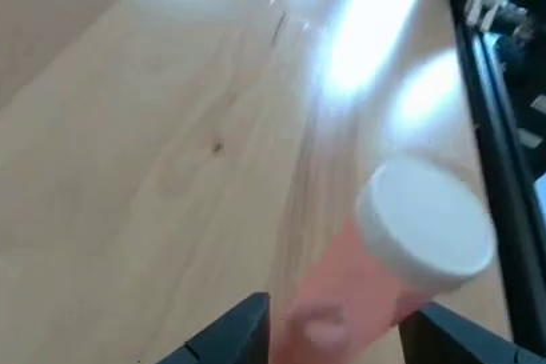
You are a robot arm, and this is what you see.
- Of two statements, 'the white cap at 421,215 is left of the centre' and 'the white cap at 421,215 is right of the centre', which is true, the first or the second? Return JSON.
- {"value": "the second"}
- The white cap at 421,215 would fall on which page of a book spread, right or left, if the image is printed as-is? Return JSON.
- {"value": "right"}
